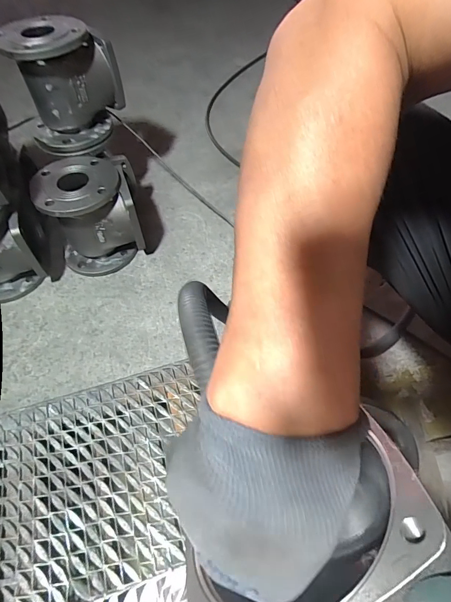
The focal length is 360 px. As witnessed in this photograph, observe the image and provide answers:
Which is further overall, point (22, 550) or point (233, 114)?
point (233, 114)

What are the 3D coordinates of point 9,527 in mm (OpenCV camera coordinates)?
(-234, 245, 392)

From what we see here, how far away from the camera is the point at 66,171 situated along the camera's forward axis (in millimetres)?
718

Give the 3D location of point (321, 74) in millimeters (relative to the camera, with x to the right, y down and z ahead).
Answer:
(47, -109, 175)

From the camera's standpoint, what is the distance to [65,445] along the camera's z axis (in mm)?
443

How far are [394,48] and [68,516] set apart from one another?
0.490m

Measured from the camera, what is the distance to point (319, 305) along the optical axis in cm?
15.5

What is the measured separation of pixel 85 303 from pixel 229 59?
0.926 m

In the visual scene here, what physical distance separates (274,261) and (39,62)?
720 millimetres

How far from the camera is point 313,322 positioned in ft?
0.504

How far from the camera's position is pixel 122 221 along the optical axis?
0.748 metres

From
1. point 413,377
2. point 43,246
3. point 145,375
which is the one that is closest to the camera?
point 145,375

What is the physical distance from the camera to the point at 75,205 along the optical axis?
2.239 feet

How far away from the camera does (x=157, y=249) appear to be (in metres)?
0.859

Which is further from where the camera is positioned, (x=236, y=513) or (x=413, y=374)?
(x=413, y=374)

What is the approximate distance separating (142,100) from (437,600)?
1.245 meters

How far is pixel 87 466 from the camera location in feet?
1.412

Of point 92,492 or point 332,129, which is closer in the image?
point 332,129

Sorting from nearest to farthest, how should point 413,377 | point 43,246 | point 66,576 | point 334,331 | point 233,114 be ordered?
1. point 334,331
2. point 66,576
3. point 413,377
4. point 43,246
5. point 233,114

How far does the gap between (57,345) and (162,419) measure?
0.384 metres

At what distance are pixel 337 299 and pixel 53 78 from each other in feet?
2.468

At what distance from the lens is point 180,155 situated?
3.321 ft

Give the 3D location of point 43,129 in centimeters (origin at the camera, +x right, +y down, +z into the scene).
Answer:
(-39.4, -37.3, 78.5)
